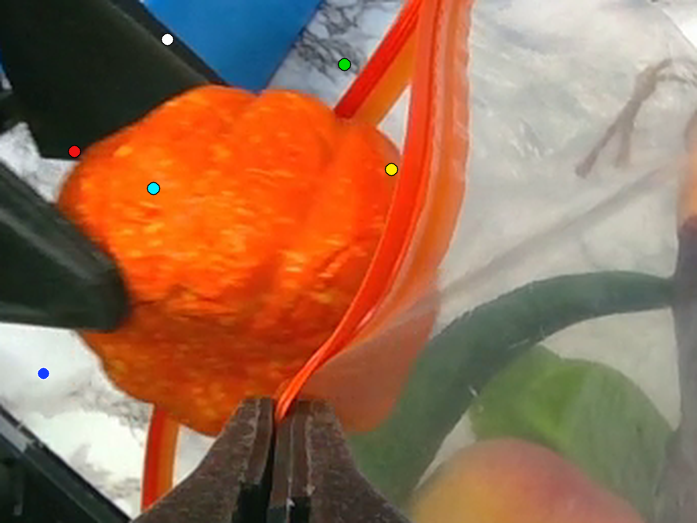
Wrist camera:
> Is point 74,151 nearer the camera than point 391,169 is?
no
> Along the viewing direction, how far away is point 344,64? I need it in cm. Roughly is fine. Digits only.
53
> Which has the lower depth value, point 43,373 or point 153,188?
point 153,188
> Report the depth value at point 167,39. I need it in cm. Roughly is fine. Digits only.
19
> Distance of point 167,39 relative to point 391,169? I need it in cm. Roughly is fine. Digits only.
6
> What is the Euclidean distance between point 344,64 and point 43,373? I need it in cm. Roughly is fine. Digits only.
29
